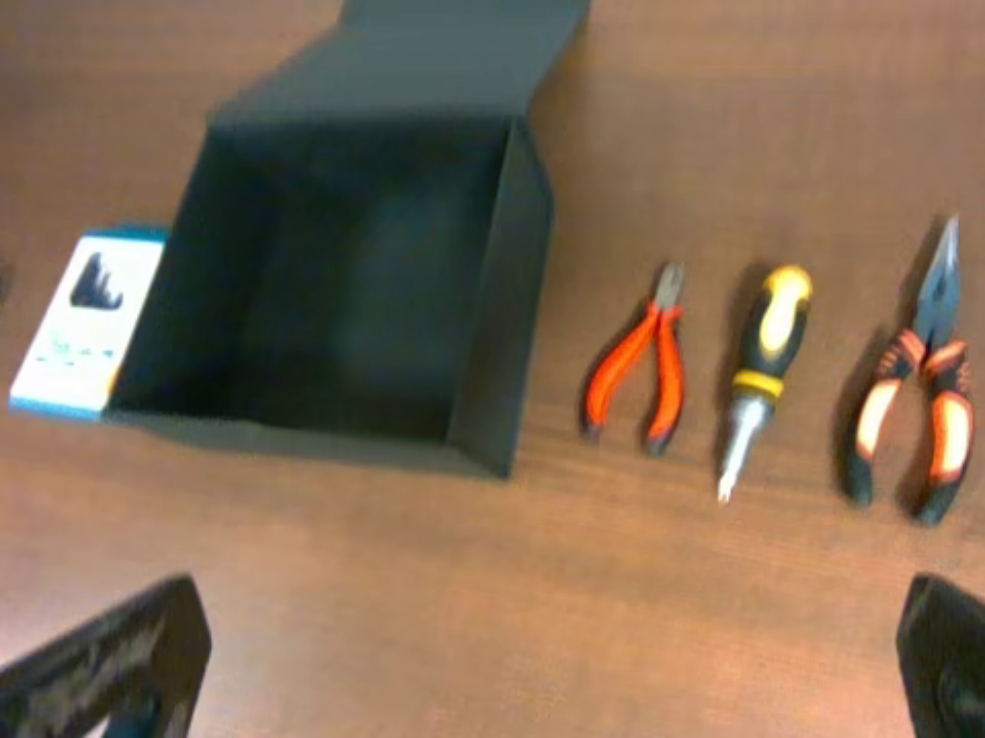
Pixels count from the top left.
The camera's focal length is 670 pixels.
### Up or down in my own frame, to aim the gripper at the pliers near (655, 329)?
Down.

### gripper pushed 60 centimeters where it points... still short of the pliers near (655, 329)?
No.

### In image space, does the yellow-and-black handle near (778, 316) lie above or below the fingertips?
Above.

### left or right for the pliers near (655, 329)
Right.

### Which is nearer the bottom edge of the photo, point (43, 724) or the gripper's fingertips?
Point (43, 724).

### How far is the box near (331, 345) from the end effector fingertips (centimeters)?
About 36.1 centimeters.

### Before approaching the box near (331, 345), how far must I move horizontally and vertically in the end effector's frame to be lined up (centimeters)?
14.7 centimeters to the left, then 9.1 centimeters down.

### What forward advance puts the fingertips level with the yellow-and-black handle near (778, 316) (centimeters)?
About 24.8 centimeters.

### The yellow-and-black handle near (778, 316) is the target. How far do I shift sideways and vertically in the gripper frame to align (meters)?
0.110 meters to the right, then 0.046 meters down.

